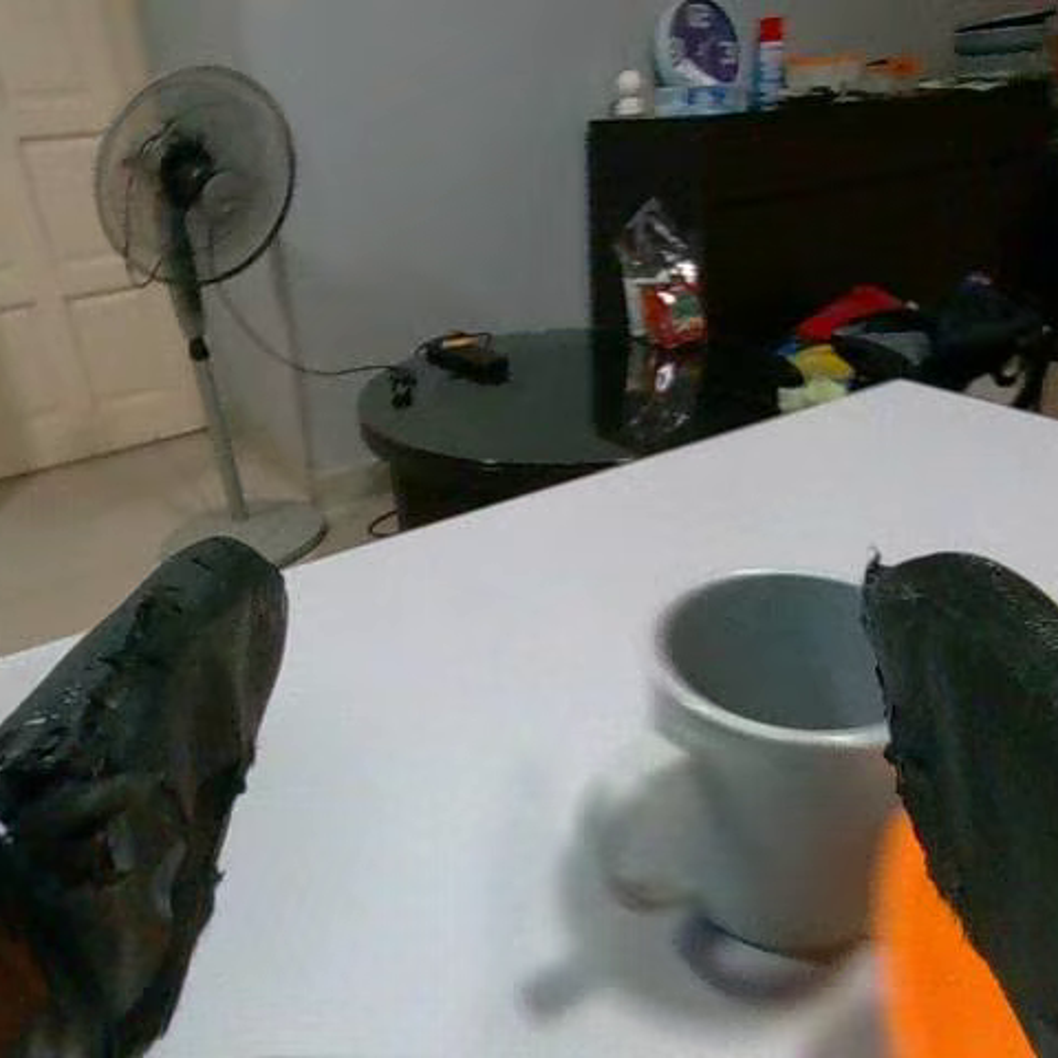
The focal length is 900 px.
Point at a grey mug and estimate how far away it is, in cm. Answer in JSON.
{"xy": [765, 763], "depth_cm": 23.4}
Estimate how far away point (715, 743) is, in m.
0.241
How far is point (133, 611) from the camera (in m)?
0.075
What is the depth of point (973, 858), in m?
0.080
